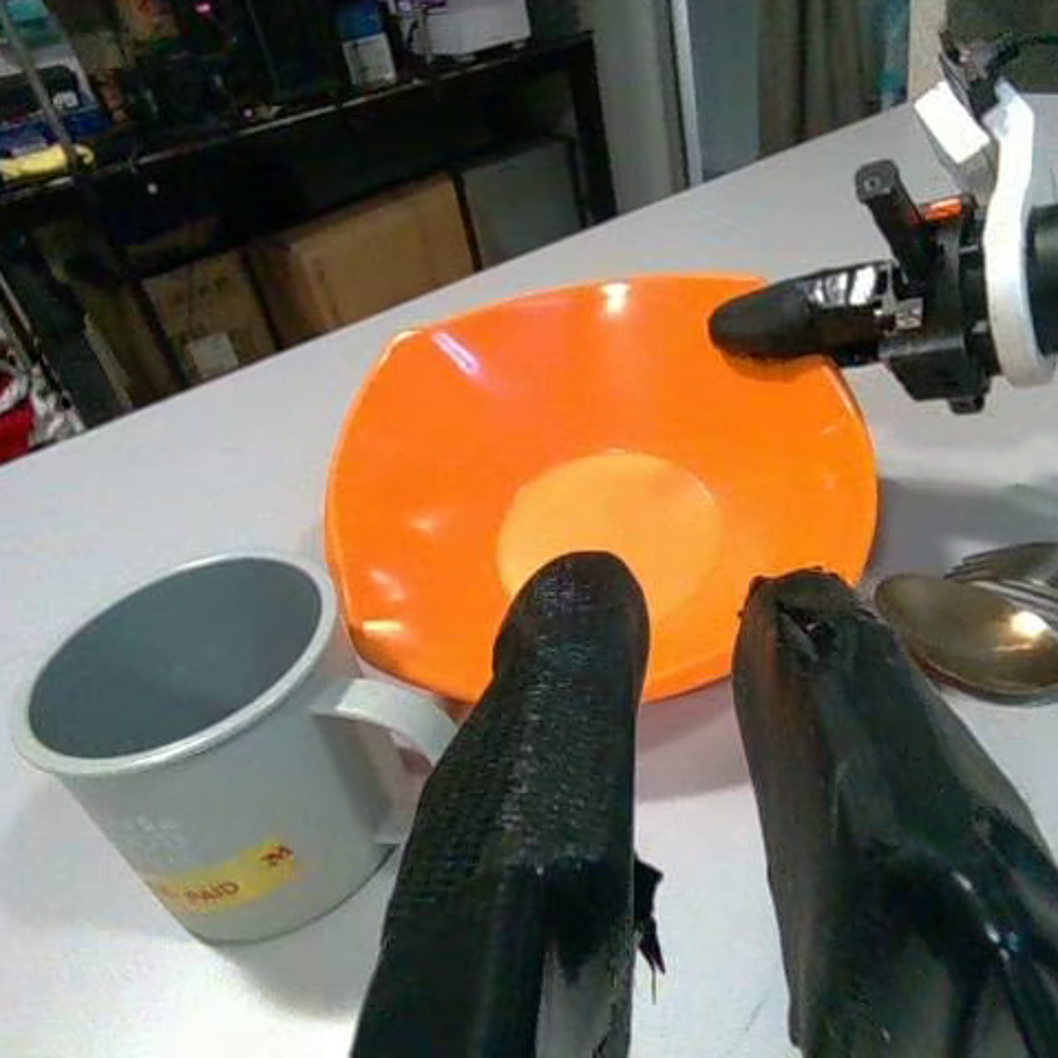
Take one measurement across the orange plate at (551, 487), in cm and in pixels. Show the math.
Real span ≈ 19.5 cm
Opposite edges: (327, 490), (874, 484)
Span in pixels = sqrt((874 - 327)^2 + (490 - 484)^2) = 547 px
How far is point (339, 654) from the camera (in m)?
0.241
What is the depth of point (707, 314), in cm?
37.2
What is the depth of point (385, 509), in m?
0.344
